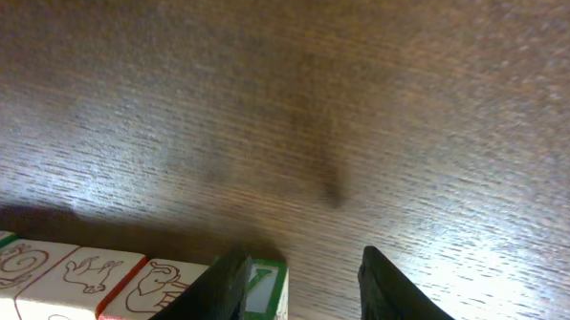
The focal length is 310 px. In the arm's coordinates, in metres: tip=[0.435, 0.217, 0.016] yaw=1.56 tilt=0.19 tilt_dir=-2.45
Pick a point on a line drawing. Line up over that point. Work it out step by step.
Line drawing: at (85, 275)
Spot straight below the gripper: (309, 223)
Gap right in the picture ≈ -0.082 m
Gap up in the picture ≈ -0.019 m
Picture right, in the arm's axes = (cos(yaw), sin(yaw)) = (cos(1.56), sin(1.56)) = (0.011, 1.000)
Picture up, in the arm's axes = (-sin(yaw), cos(yaw)) = (-1.000, 0.011)
Move = gap right × picture right + gap up × picture up = -0.082 × (0.011, 1.000) + (-0.019) × (-1.000, 0.011) = (0.018, -0.082) m
Target = tip + move = (0.435, 0.217) + (0.018, -0.082) = (0.453, 0.135) m
Length of the move = √(0.018² + (-0.082)²) = 0.084 m
Already lined up (within 0.02 m)? 0.084 ≥ 0.02, so no
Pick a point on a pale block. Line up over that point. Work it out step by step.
Pale block: at (72, 294)
Spot straight below the gripper: (309, 223)
Gap right in the picture ≈ -0.080 m
Gap up in the picture ≈ -0.020 m
Picture right, in the arm's axes = (cos(yaw), sin(yaw)) = (cos(1.56), sin(1.56)) = (0.011, 1.000)
Picture up, in the arm's axes = (-sin(yaw), cos(yaw)) = (-1.000, 0.011)
Move = gap right × picture right + gap up × picture up = -0.080 × (0.011, 1.000) + (-0.020) × (-1.000, 0.011) = (0.019, -0.080) m
Target = tip + move = (0.435, 0.217) + (0.019, -0.080) = (0.454, 0.137) m
Length of the move = √(0.019² + (-0.080)²) = 0.082 m
Already lined up (within 0.02 m)? 0.082 ≥ 0.02, so no
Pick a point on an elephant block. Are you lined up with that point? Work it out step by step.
Elephant block: at (30, 257)
Spot straight below the gripper: (309, 223)
Gap right in the picture ≈ -0.111 m
Gap up in the picture ≈ -0.018 m
Picture right, in the arm's axes = (cos(yaw), sin(yaw)) = (cos(1.56), sin(1.56)) = (0.011, 1.000)
Picture up, in the arm's axes = (-sin(yaw), cos(yaw)) = (-1.000, 0.011)
Move = gap right × picture right + gap up × picture up = -0.111 × (0.011, 1.000) + (-0.018) × (-1.000, 0.011) = (0.017, -0.111) m
Target = tip + move = (0.435, 0.217) + (0.017, -0.111) = (0.452, 0.106) m
Length of the move = √(0.017² + (-0.111)²) = 0.112 m
Lined up (within 0.02 m)? 0.112 ≥ 0.02, so no
